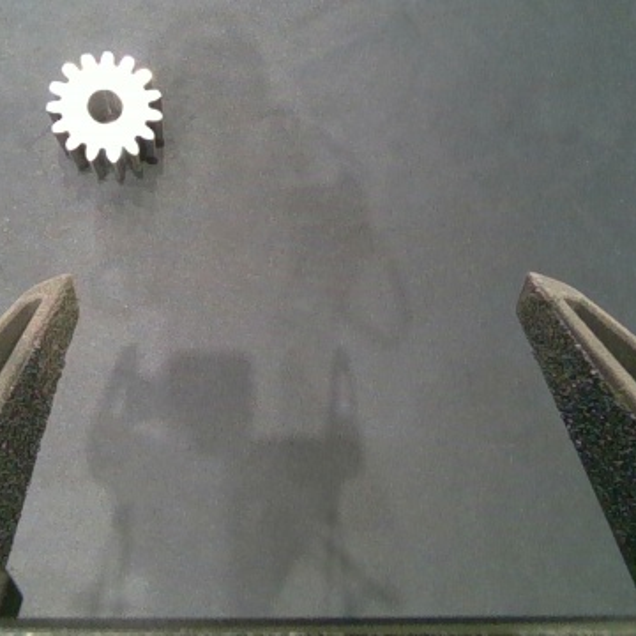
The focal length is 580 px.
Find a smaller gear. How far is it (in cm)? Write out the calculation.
Pixel: (105, 108)
Edge pixels: (104, 53), (104, 175)
Apparent size = 175 - 53 = 122 px
True size ≈ 5.4 cm
Depth = focal length * true size / apparent size = 580 * 5.4 / 122 = 25.7 cm
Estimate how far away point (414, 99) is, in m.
0.303
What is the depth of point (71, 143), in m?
0.252
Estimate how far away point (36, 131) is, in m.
0.278
